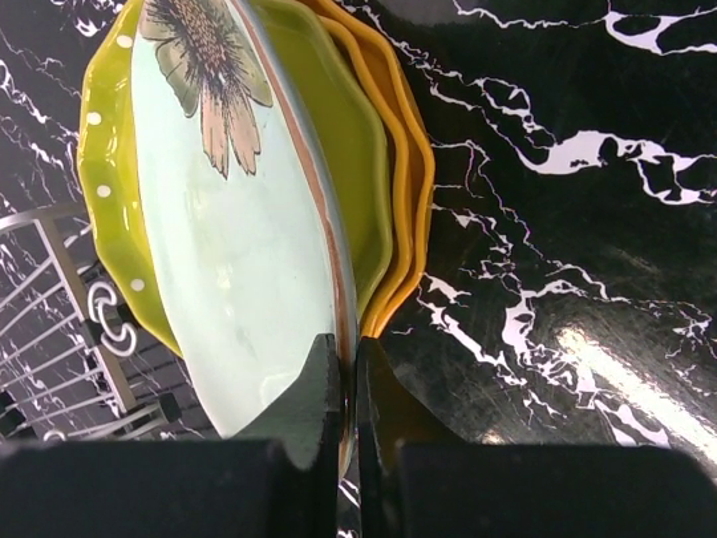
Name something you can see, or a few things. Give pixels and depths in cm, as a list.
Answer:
- mint green flowered plate (244, 250): 20.2 cm
- yellow-green plate (105, 157): 29.3 cm
- orange plate (410, 157): 21.6 cm

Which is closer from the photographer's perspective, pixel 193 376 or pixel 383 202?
pixel 383 202

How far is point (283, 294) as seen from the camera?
0.596 ft

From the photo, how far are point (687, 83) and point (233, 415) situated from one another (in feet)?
0.725

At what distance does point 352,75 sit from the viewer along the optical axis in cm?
21.1

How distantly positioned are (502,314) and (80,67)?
0.358 m

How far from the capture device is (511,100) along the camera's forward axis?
8.48 inches

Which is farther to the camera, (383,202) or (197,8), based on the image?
(383,202)

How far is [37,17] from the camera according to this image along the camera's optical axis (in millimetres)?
405

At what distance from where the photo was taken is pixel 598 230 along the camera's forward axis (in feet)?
0.687

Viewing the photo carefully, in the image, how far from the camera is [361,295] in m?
0.212

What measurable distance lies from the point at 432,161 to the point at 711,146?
99 mm

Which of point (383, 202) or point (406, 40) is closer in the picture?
point (383, 202)

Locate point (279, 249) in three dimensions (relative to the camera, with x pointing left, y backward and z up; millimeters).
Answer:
(27, -179, 7)

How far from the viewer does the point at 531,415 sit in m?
0.248

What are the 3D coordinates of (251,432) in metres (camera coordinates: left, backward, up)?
(0.017, -0.081, -0.026)

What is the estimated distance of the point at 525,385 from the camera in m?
0.246

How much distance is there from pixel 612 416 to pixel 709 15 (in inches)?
6.21
